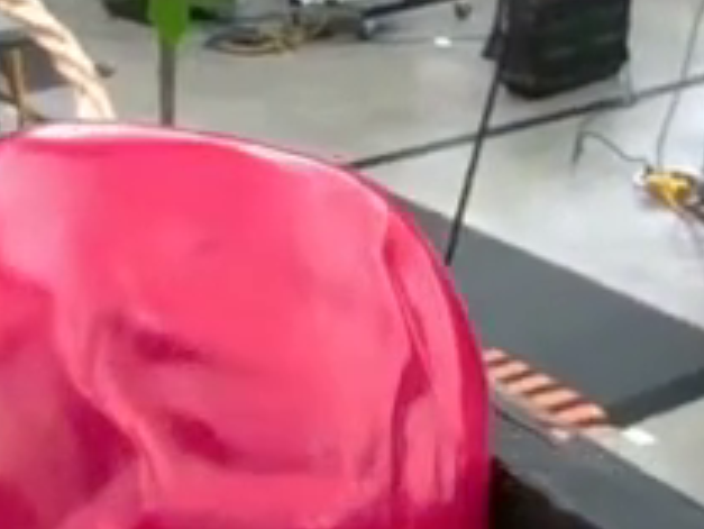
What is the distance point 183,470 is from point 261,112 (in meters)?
3.98

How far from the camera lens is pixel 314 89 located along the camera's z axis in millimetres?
4317

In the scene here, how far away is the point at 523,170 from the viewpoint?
3.51 m

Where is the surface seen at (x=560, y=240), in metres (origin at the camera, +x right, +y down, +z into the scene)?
(0.506, -0.061, 3.038)

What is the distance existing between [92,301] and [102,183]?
0.01 m

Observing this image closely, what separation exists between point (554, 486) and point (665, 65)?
169.52 inches

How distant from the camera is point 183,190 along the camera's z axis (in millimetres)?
91

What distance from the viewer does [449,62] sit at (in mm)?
4616

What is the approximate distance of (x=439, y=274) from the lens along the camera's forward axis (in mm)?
101

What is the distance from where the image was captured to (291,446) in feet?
0.28

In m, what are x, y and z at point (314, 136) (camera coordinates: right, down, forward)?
(-0.140, -0.431, 3.773)

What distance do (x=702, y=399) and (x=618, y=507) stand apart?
7.796 feet

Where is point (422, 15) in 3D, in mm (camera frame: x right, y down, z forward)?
(289, -1137, 5226)

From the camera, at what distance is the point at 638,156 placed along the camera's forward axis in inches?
140.38

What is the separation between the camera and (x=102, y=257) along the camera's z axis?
3.37 inches

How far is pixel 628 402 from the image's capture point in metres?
2.33

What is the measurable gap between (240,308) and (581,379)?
7.759 feet
